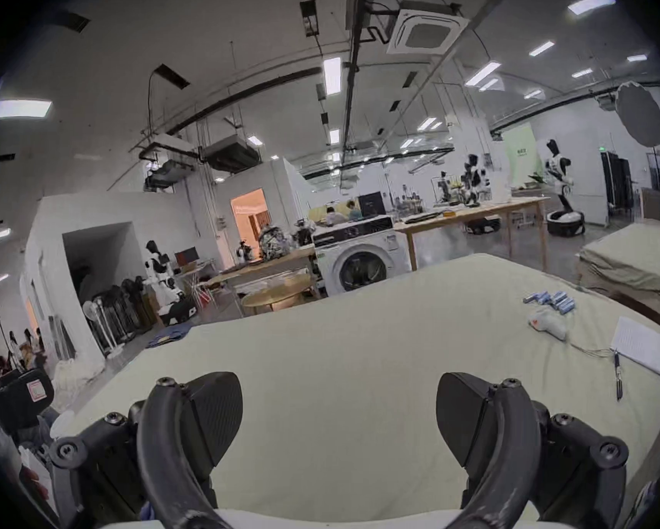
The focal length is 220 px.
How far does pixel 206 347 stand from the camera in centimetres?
84.1

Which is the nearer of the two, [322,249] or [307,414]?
[307,414]

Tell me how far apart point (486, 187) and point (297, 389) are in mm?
4521

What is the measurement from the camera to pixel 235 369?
0.644 metres

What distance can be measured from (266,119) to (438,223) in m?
8.064

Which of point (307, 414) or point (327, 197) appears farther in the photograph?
point (327, 197)

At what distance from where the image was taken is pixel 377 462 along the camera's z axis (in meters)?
0.260

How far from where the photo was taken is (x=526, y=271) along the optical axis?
662 millimetres

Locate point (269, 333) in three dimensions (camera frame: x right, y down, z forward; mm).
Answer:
(-255, 285, 857)

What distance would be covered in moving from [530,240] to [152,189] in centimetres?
876.8

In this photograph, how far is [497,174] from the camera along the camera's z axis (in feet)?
5.106

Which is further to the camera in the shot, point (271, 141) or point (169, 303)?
point (271, 141)

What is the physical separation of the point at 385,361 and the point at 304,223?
263.0 centimetres

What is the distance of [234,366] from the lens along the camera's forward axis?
664 millimetres

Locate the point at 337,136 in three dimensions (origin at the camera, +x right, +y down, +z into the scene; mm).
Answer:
(234, -4345, 6626)

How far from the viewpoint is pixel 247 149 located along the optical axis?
5300 mm

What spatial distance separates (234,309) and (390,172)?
7511 millimetres

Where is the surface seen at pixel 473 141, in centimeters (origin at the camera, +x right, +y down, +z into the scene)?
(417.0, -370.1, 488.8)

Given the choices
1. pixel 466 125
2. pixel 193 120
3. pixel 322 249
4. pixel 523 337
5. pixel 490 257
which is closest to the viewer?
pixel 523 337

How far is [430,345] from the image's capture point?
0.515 meters

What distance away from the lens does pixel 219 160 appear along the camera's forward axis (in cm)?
486.8

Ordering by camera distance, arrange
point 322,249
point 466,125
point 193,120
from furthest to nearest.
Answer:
point 466,125
point 193,120
point 322,249

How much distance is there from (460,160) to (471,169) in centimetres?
280.1
